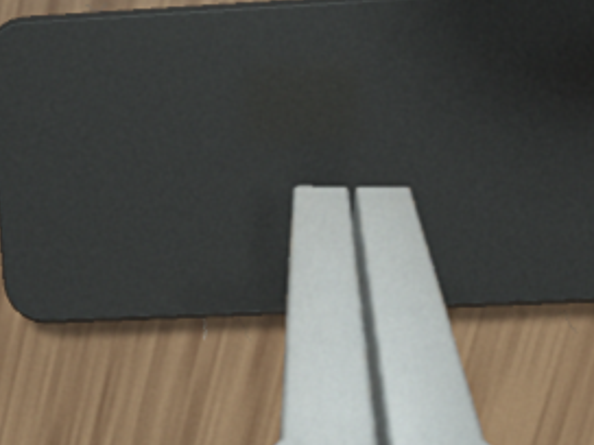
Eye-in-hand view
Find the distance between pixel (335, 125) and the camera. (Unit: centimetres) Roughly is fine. around 15 cm
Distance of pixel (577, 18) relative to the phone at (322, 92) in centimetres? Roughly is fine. around 6 cm
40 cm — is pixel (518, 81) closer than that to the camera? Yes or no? yes
